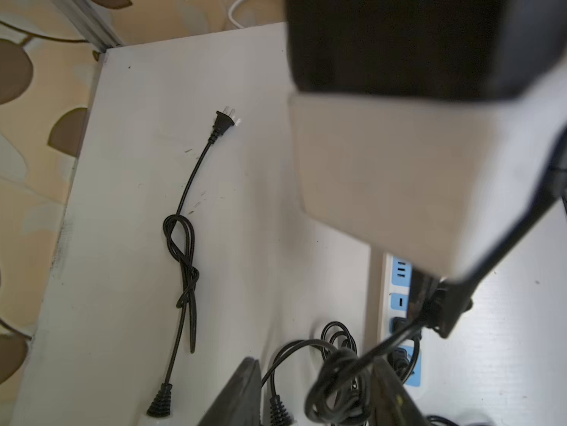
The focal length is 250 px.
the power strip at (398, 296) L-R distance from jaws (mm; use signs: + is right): 90
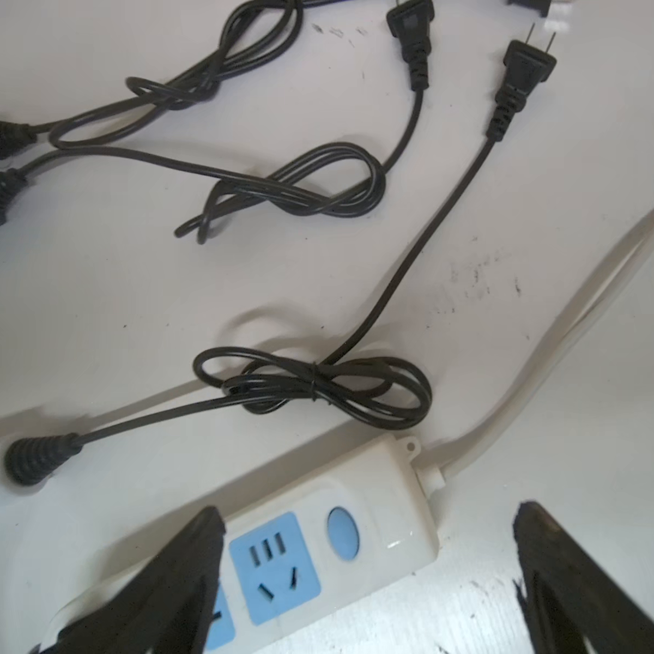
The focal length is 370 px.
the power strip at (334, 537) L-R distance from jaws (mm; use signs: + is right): -13
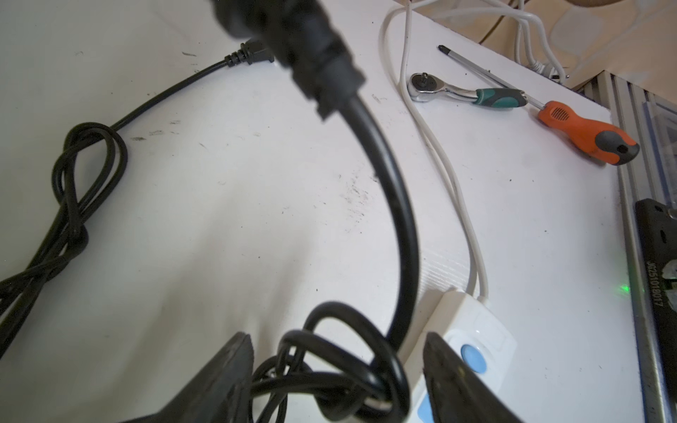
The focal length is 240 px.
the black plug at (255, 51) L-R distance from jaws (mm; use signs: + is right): -81
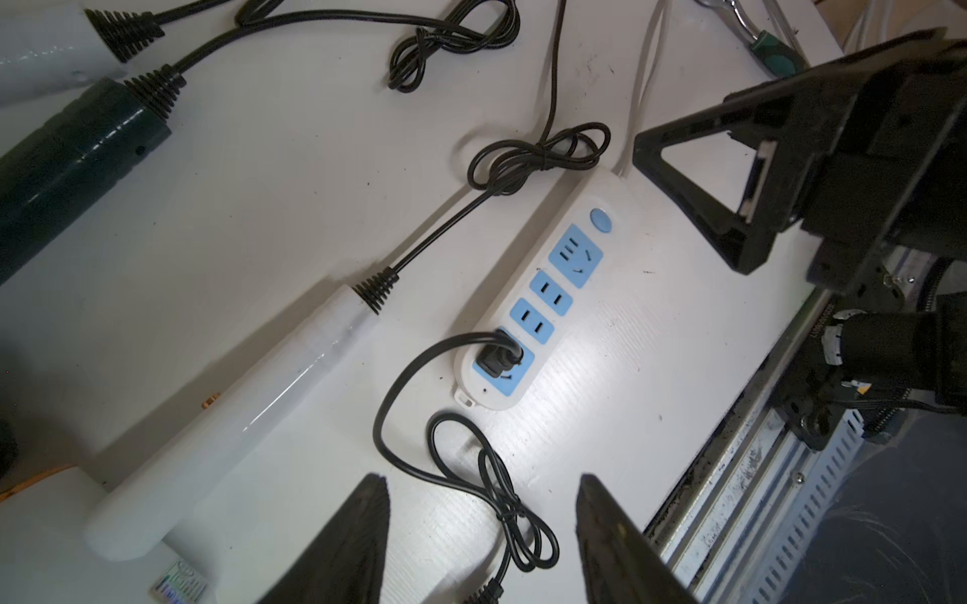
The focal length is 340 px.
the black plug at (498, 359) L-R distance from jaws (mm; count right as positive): 11
